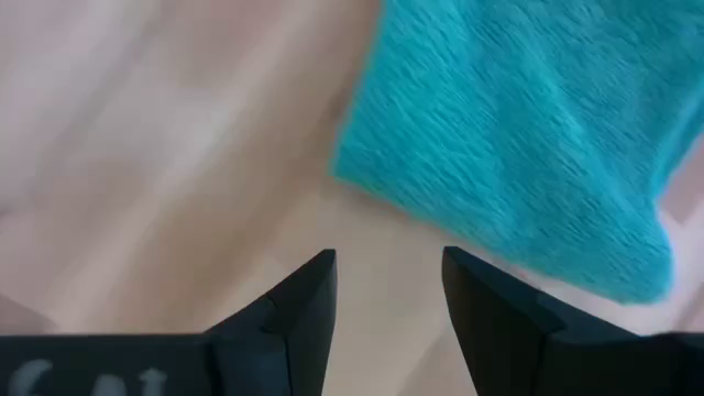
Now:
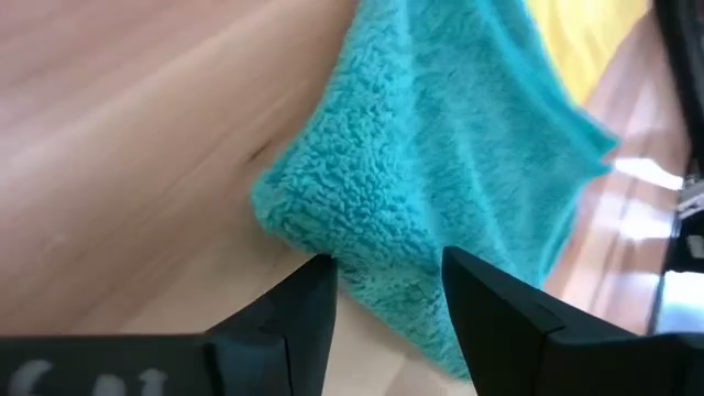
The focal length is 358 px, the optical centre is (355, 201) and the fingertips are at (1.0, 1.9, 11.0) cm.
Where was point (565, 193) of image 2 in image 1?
[695, 69]
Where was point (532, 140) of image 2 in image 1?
[642, 20]
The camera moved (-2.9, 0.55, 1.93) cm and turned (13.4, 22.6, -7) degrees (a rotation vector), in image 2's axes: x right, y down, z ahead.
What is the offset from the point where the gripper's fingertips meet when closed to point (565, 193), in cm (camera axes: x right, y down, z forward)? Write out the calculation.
Match in image 1: (695, 69)
Lens distortion: small
With the camera's turn undone = (695, 69) rotated by (-13.4, -22.6, 7) degrees = (490, 201)
Shift in x = 490 - 565 = -75 px
Pixels from centre = 490 - 355 = 135 px
Depth = (focal length * move right - pixels from centre * move ahead) / shift = (358 * (-2.9) - 135 * 1.93) / (-75) = (-1038.2 - 260.55) / (-75) = -1298.75 / (-75) = 17.3 cm
Right of the camera: about 10.3 cm
Down from the camera: about -0.4 cm
Offset = (right, down, depth) - fingertips = (10.3, -0.4, 17.3) - (1.0, 1.9, 11.0) = (9.3, -2.3, 6.3) cm
If I closed now, would that point be between the fingertips? no
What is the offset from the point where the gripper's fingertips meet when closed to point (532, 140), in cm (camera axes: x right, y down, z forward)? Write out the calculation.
Match in image 1: (642, 20)
Lens distortion: small
With the camera's turn undone = (642, 20) rotated by (-13.4, -22.6, 7) degrees = (458, 159)
Shift in x = 458 - 532 = -74 px
Pixels from centre = 458 - 355 = 103 px
Depth = (focal length * move right - pixels from centre * move ahead) / shift = (358 * (-2.9) - 103 * 1.93) / (-74) = (-1038.2 - 198.79) / (-74) = -1236.99 / (-74) = 16.7 cm
Right of the camera = (x - centre x) * depth / focal length = (532 - 355) * 16.7 / 358 = 8.3 cm
Down from the camera = (y - centre y) * depth / focal length = (140 - 201) * 16.7 / 358 = -2.8 cm
Offset = (right, down, depth) - fingertips = (8.3, -2.8, 16.7) - (1.0, 1.9, 11.0) = (7.3, -4.7, 5.7) cm
If I closed now, would that point be between the fingertips? no
